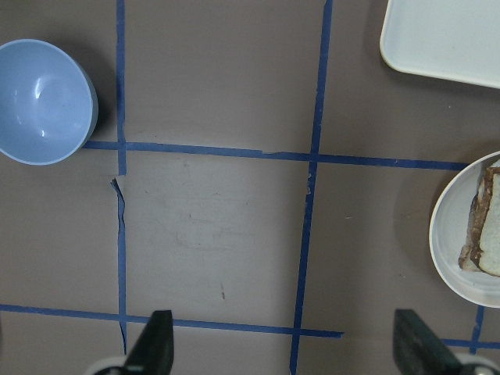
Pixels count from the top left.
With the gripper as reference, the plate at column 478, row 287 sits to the right.
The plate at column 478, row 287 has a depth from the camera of 466 millimetres.
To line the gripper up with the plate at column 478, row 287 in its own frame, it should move 280 millimetres to the right and 102 millimetres down.
